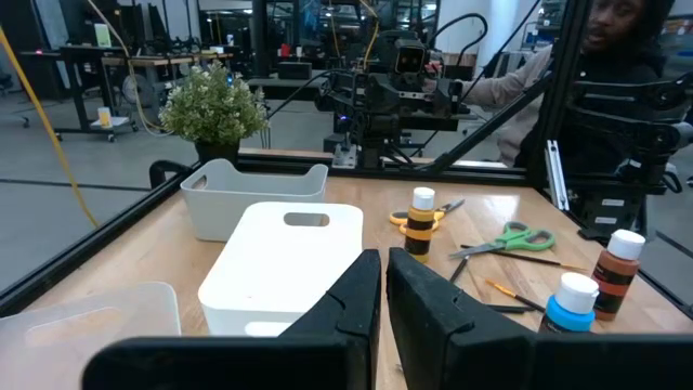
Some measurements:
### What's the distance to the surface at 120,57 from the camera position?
About 3.859 m.

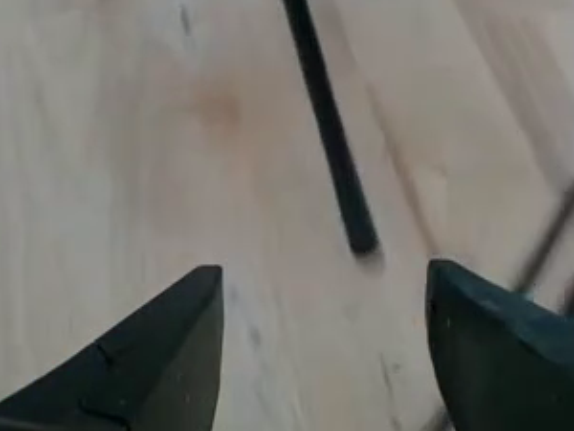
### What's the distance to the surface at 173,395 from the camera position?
About 0.072 m.

